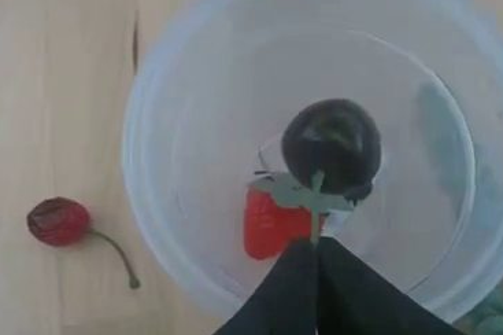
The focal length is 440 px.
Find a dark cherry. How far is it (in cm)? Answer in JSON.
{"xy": [329, 143], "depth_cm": 12.1}
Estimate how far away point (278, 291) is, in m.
0.073
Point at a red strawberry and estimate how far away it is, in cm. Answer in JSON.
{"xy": [274, 225], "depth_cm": 13.6}
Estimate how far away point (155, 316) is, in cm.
18.2
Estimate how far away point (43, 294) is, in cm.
18.5
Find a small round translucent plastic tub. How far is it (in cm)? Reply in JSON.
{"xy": [321, 26], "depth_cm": 14.4}
